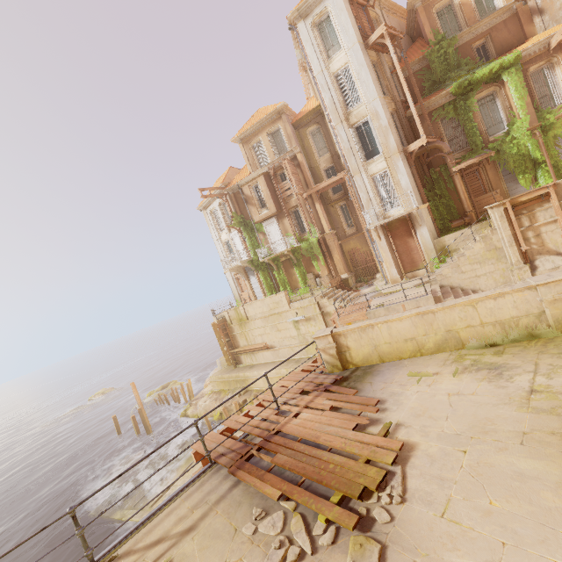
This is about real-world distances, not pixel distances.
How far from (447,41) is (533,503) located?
89.8 ft

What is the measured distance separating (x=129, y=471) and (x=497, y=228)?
3060cm

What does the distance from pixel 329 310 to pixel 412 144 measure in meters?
12.6

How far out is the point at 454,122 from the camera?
19.5 m

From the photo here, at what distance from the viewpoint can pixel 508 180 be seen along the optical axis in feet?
62.1

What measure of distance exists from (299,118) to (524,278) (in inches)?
870

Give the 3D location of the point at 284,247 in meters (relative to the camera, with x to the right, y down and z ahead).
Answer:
(0.29, -3.18, 26.39)

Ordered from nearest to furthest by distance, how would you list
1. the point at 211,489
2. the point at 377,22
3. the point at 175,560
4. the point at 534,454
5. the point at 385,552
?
the point at 385,552 < the point at 534,454 < the point at 175,560 < the point at 211,489 < the point at 377,22

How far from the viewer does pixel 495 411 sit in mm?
4434

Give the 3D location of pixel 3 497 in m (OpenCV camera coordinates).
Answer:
(-27.91, 21.74, 28.22)

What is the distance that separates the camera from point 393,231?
793 inches

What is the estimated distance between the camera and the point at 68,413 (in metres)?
52.2

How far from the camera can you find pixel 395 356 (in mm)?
7414

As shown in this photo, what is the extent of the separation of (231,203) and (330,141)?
11.5 meters

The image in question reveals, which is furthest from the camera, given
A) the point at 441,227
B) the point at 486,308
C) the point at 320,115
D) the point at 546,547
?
the point at 320,115

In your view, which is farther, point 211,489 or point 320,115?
point 320,115

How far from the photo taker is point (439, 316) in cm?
678

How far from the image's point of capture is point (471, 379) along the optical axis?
545 cm

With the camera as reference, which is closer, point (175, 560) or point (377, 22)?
point (175, 560)

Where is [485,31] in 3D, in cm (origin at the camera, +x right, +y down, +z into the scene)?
(1435, -1756, 1975)

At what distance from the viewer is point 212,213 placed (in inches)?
1313

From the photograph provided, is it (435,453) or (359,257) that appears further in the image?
(359,257)

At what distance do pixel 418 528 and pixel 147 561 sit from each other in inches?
152
